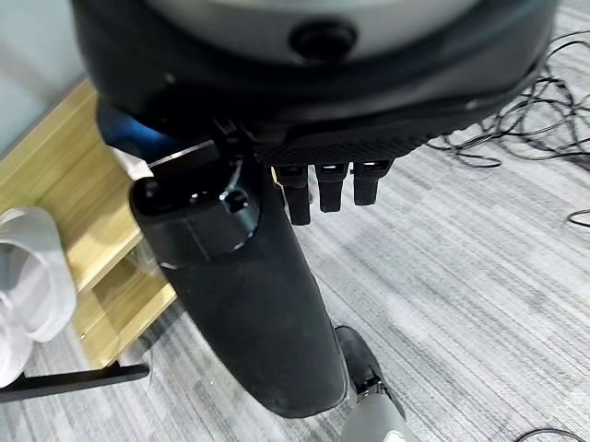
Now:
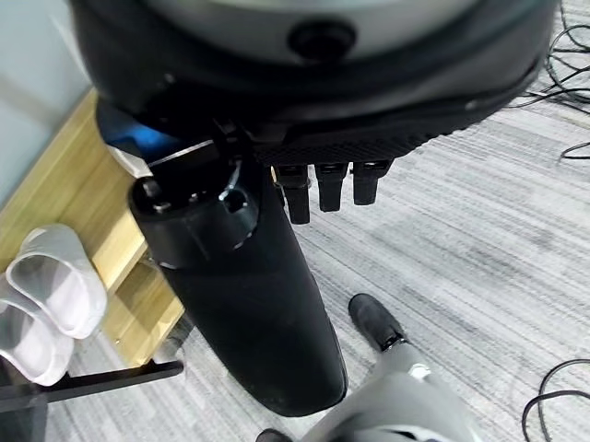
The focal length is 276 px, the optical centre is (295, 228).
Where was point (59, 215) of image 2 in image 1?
[39, 198]
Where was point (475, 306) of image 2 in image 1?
[458, 357]
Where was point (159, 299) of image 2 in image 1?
[134, 298]
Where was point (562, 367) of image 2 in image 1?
[534, 434]
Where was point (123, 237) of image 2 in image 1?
[106, 232]
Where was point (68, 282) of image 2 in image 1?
[37, 276]
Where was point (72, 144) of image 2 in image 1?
[65, 124]
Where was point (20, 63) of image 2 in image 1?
[22, 30]
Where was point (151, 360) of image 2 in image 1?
[116, 362]
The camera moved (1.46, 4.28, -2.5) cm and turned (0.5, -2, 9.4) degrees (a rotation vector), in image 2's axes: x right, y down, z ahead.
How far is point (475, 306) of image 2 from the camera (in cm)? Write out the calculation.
Same point in image 1: (458, 357)
Lens distortion: small
With the camera's turn undone = (458, 357) rotated by (-0.5, 2, -9.4) degrees = (492, 333)
Disparity in y = 333 - 306 = 27 px
Pixels from centre = 333 - 228 = 105 px
Depth = (focal length * move down - pixels from centre * move ahead) / disparity = (276 * 4.28 - 105 * (-2.5)) / 27 = (1181.28 - (-262.5)) / 27 = 1443.78 / 27 = 53.5 cm
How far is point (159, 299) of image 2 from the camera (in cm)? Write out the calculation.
Same point in image 1: (134, 298)
Lens distortion: small
With the camera's turn undone = (134, 298) rotated by (-0.5, 2, -9.4) degrees = (160, 323)
Disparity in y = 323 - 299 = 24 px
Pixels from centre = 323 - 228 = 95 px
Depth = (focal length * move down - pixels from centre * move ahead) / disparity = (276 * 4.28 - 95 * (-2.5)) / 24 = (1181.28 - (-237.5)) / 24 = 1418.78 / 24 = 59.1 cm
